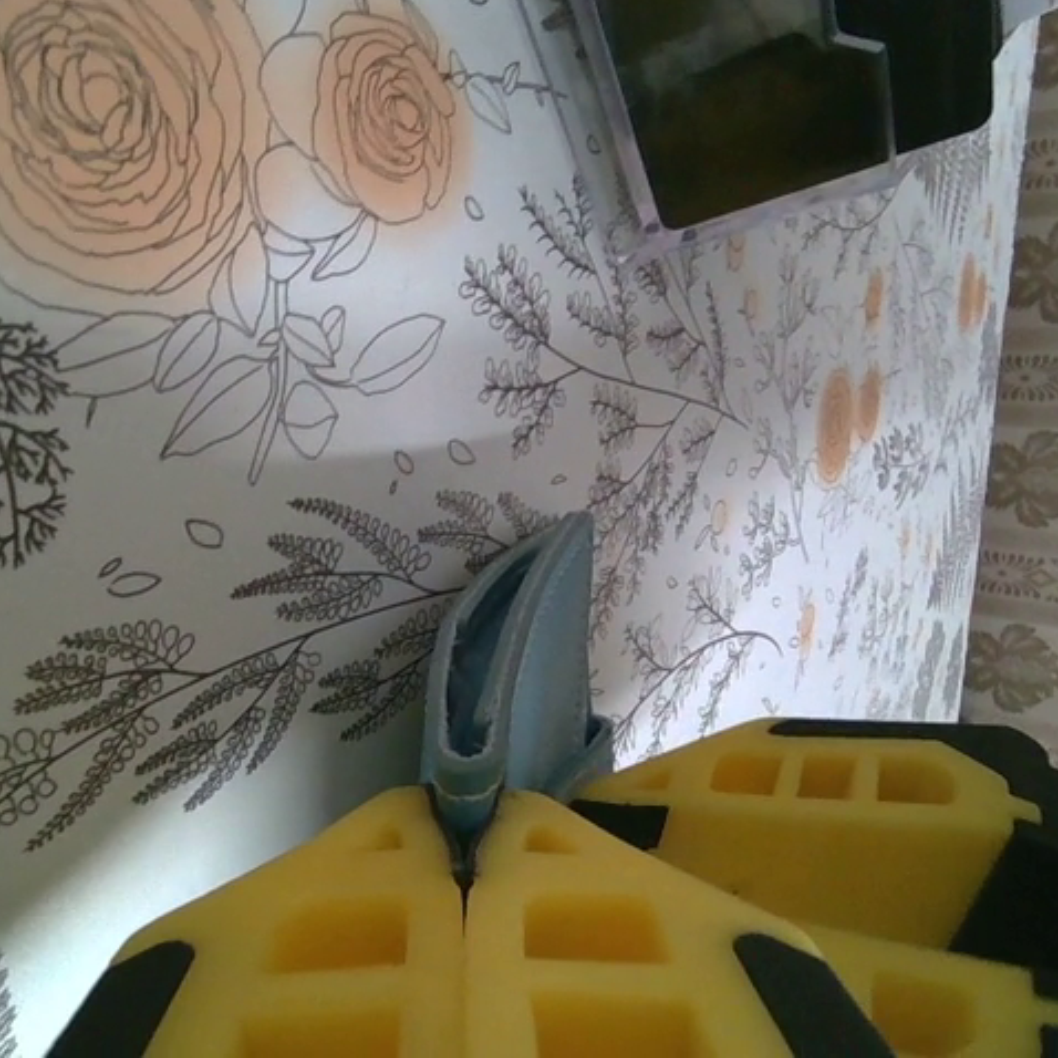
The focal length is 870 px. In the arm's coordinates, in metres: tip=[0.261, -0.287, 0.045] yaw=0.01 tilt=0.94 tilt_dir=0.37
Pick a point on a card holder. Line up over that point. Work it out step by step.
Card holder: pixel (512, 660)
Going straight down, the gripper lands at: (273, 769)
Offset right in the picture ≈ 0.015 m
Offset up in the picture ≈ 0.017 m
Picture right, in the arm's axes = (cos(yaw), sin(yaw)) = (cos(0.01), sin(0.01)) = (1.000, 0.010)
Picture up, in the arm's axes = (-sin(yaw), cos(yaw)) = (-0.010, 1.000)
Move = offset right · picture right + offset up · picture up = 0.015 · (1.000, 0.010) + 0.017 · (-0.010, 1.000) = (0.015, 0.017) m
New position = tip + move = (0.261, -0.287) + (0.015, 0.017) = (0.276, -0.270) m
Distance to move = √(0.015² + 0.017²) = 0.023 m
Lined up before the move (within 0.02 m)? 0.023 ≥ 0.02, so no
